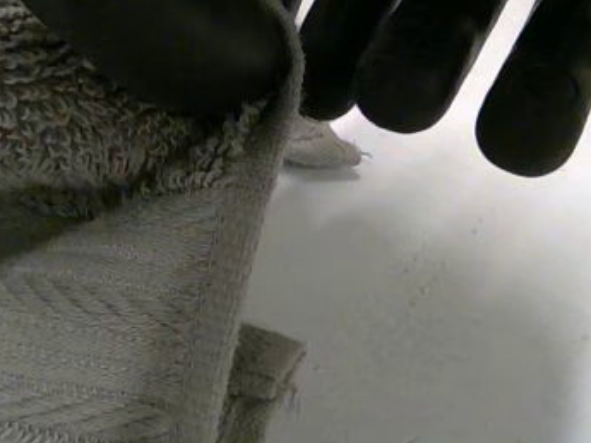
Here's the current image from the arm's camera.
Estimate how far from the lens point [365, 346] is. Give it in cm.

Point [365, 346] sits about 15.6 centimetres away.

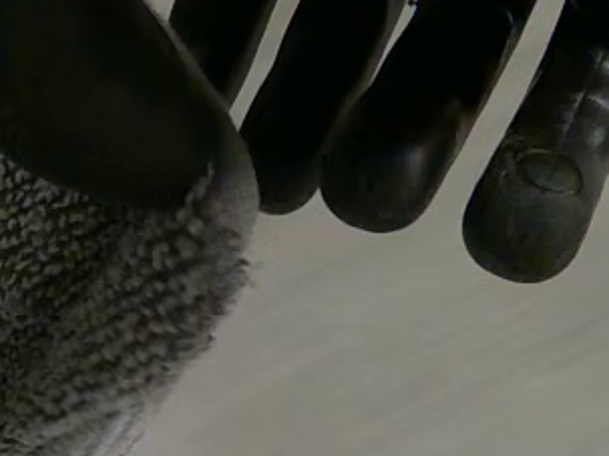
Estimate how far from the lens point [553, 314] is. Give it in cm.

Point [553, 314] sits about 53.8 centimetres away.

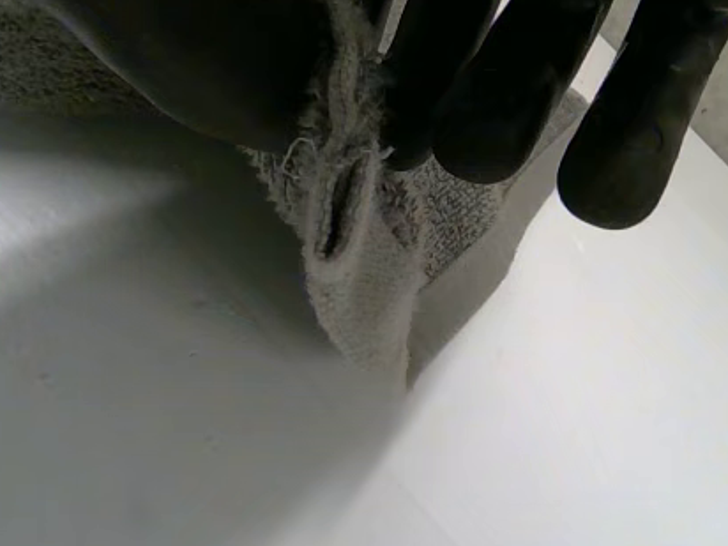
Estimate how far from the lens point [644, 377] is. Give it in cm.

Point [644, 377] sits about 29.0 centimetres away.

